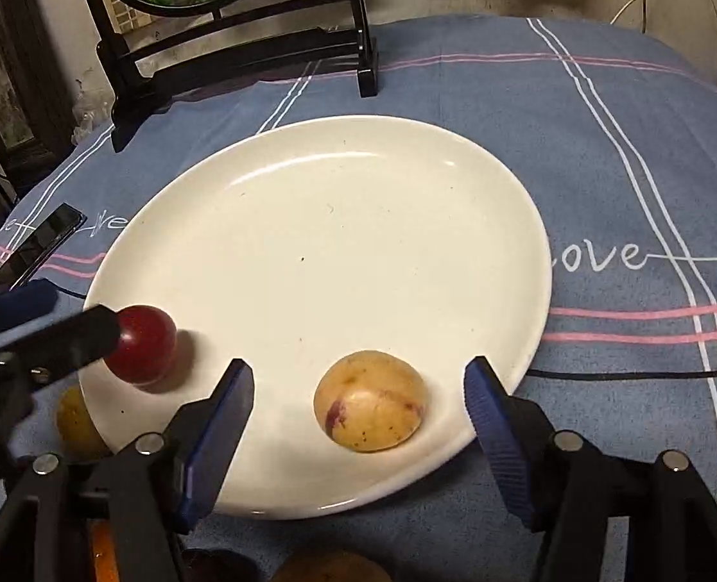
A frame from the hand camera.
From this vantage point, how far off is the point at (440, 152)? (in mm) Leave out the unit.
227
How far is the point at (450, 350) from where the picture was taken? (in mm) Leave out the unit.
168
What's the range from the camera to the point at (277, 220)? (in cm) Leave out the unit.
24.5
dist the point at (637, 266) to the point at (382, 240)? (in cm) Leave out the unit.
14.4
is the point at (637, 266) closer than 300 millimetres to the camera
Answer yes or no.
Yes
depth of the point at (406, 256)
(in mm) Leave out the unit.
208
